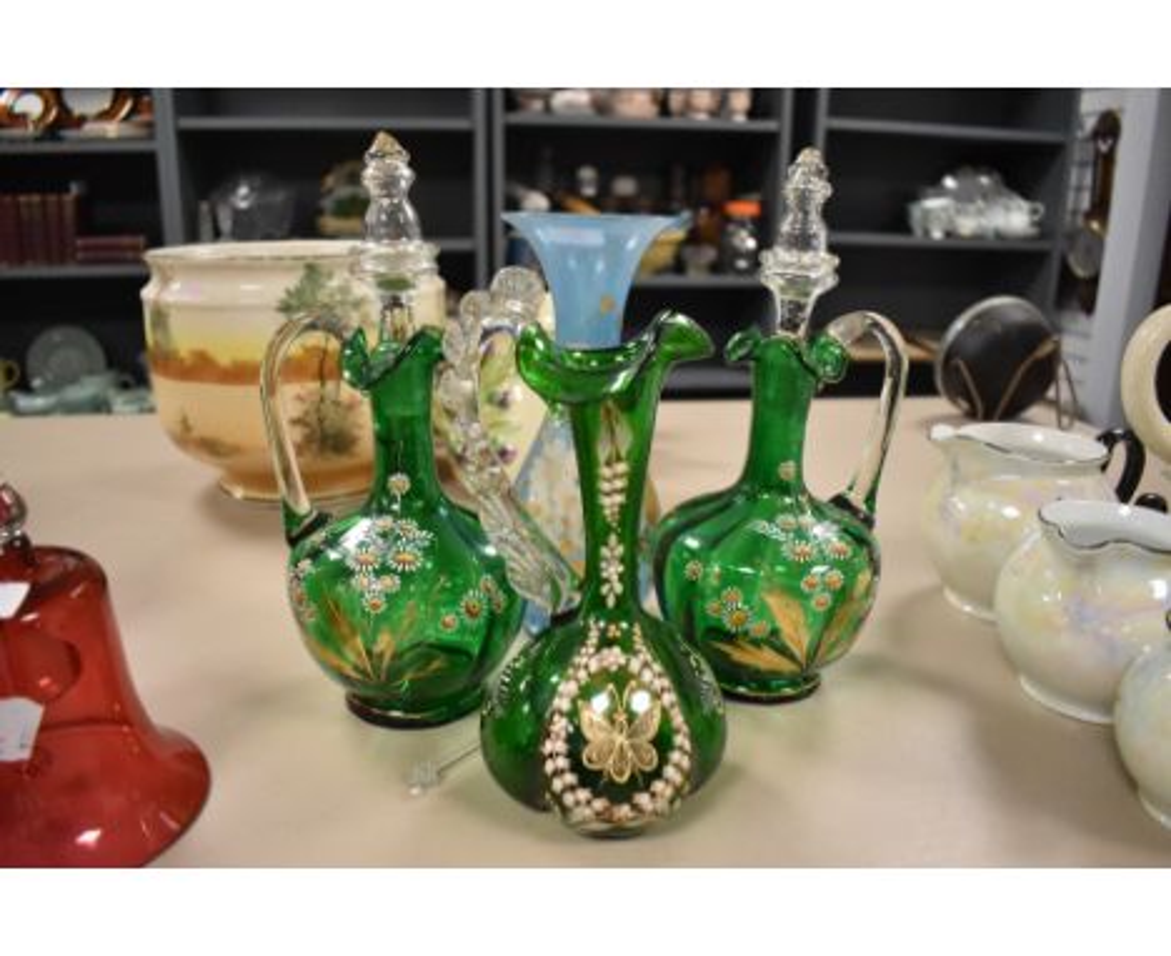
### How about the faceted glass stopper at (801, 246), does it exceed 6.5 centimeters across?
Nope.

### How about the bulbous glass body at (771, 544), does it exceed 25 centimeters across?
Nope.

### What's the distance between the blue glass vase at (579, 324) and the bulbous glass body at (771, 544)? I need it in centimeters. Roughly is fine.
16 centimeters.

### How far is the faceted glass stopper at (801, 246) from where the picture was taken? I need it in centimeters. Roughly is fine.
83 centimeters.

